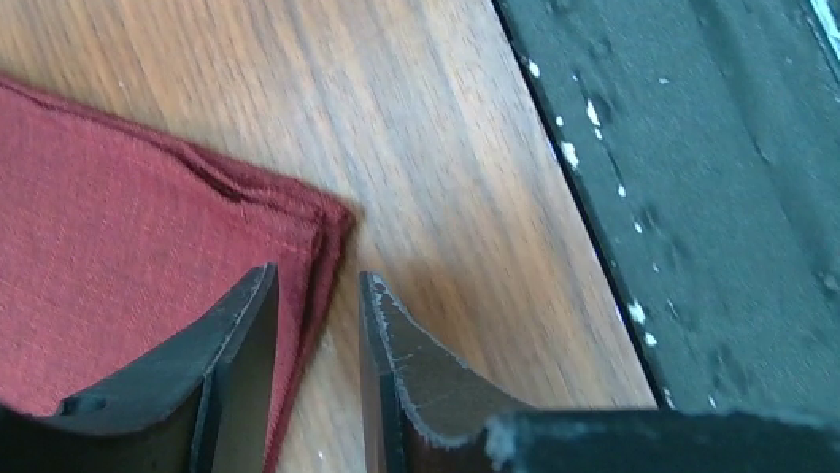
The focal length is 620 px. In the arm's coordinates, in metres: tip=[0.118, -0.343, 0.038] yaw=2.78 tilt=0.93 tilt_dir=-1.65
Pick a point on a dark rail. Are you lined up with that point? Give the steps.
Dark rail: pixel (659, 37)
Going straight down, the gripper lands at: (353, 275)
Gap right in the picture ≈ 0.078 m
Gap up in the picture ≈ 0.060 m
Picture right, in the arm's axes = (cos(yaw), sin(yaw)) = (cos(2.78), sin(2.78)) = (-0.935, 0.354)
Picture up, in the arm's axes = (-sin(yaw), cos(yaw)) = (-0.354, -0.935)
Move = gap right * picture right + gap up * picture up = 0.078 * (-0.935, 0.354) + 0.060 * (-0.354, -0.935) = (-0.094, -0.028) m
New position = tip + move = (0.118, -0.343) + (-0.094, -0.028) = (0.024, -0.371) m
Length of the move = sqrt((-0.094)^2 + (-0.028)^2) = 0.098 m
Lined up (within 0.02 m)? 0.098 >= 0.02, so no
